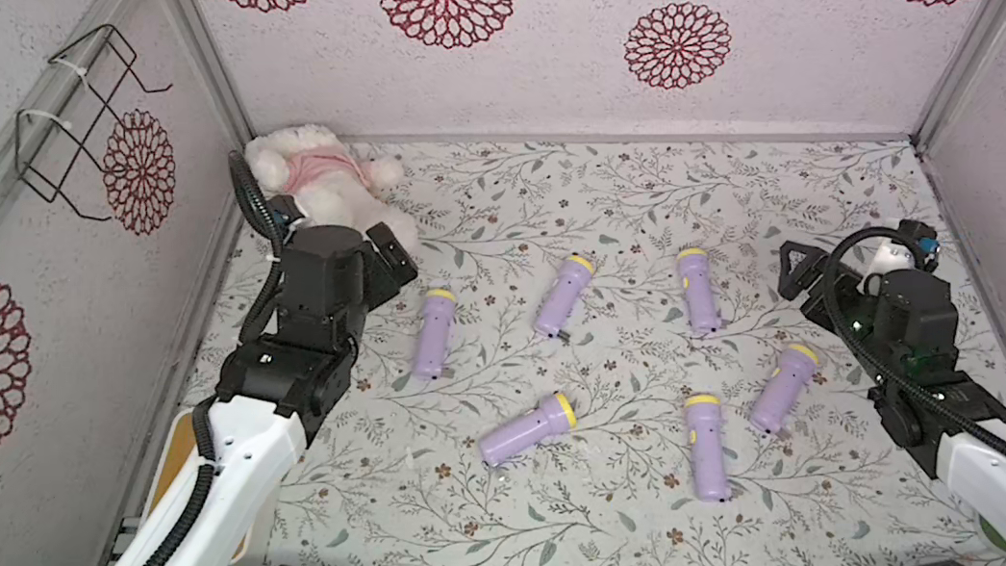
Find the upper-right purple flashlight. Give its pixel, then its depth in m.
(693, 266), 1.026 m
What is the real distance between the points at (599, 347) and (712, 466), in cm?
21.5
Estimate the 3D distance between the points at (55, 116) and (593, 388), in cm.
69.4
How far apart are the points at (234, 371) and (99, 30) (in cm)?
52.6
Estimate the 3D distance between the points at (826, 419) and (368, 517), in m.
0.580
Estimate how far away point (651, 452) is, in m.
0.892
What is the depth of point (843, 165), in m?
1.204
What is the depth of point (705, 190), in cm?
117.1
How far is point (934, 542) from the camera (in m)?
0.831
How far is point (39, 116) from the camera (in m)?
0.742
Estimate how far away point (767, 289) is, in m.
1.045
